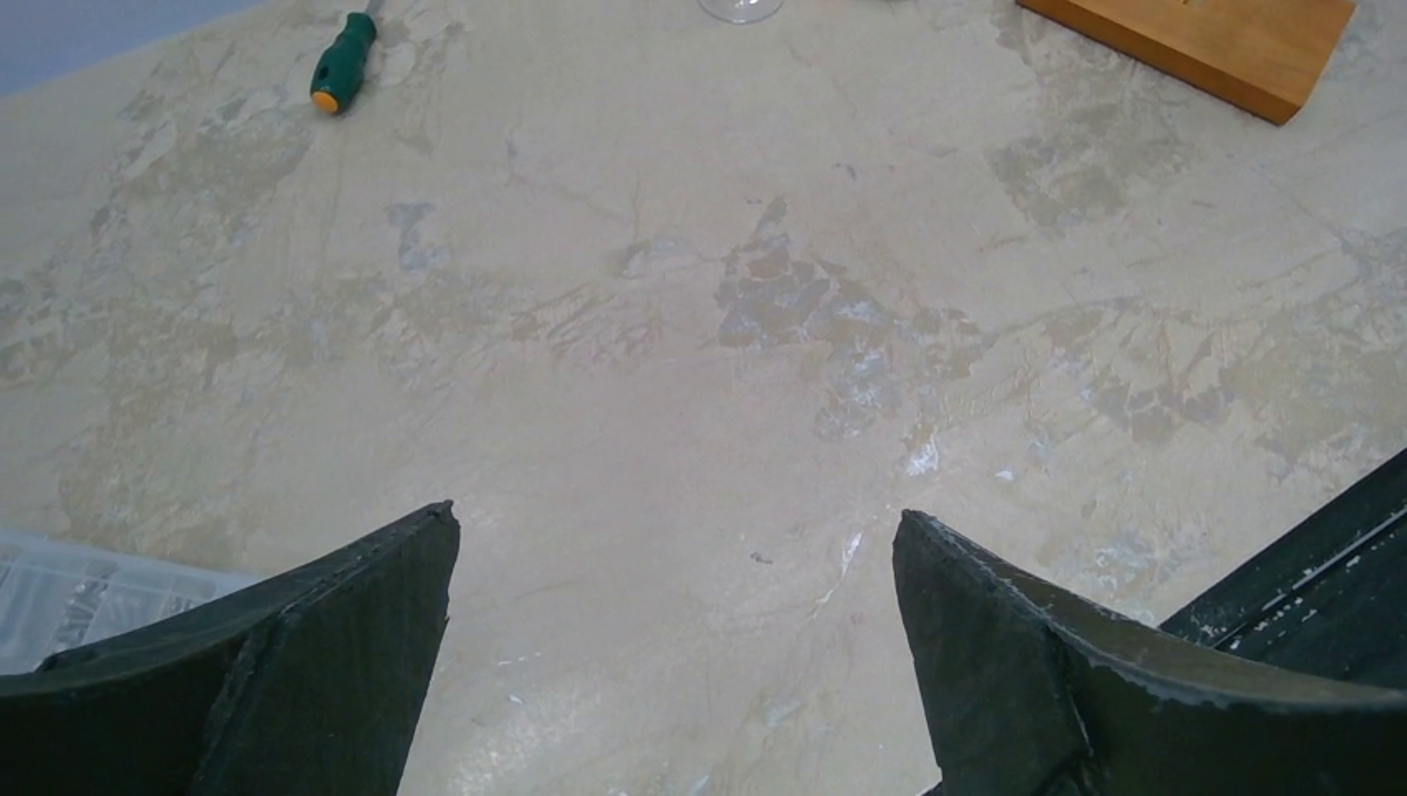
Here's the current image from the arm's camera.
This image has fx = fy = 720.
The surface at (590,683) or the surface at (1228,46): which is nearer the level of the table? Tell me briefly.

It's the surface at (590,683).

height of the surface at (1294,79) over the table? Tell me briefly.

Its height is 0.021m.

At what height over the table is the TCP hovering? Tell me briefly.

The drop is 0.250m.

